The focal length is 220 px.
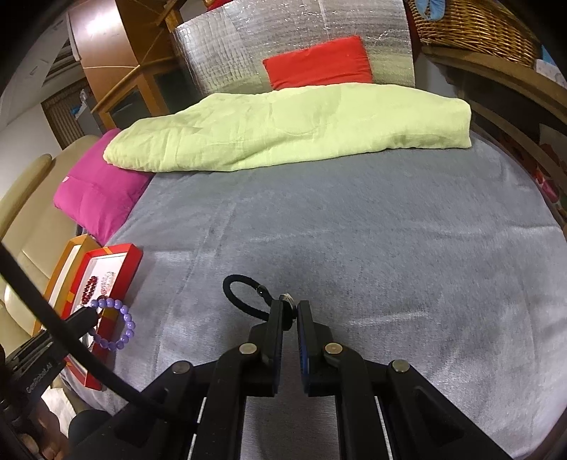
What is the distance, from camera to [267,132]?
371 mm

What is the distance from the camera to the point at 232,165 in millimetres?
422

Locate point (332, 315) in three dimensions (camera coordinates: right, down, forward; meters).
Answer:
(0.042, 0.061, 0.193)

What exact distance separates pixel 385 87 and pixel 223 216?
42.2 cm

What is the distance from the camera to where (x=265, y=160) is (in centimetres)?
39.9

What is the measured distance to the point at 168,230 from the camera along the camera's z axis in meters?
0.357

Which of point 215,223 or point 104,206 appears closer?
point 215,223

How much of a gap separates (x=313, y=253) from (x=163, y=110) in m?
0.939

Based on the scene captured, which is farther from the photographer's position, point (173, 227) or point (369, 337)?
point (173, 227)

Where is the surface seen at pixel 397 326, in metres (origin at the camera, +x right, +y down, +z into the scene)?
(0.098, 0.069, 0.167)

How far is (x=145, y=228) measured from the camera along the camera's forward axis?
1.276ft

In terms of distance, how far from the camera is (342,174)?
32.6 centimetres

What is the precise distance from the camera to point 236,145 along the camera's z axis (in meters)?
0.383

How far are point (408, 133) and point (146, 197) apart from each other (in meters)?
0.617

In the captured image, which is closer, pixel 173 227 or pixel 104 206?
pixel 173 227

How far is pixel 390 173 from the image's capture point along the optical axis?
302mm

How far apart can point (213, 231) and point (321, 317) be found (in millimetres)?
212
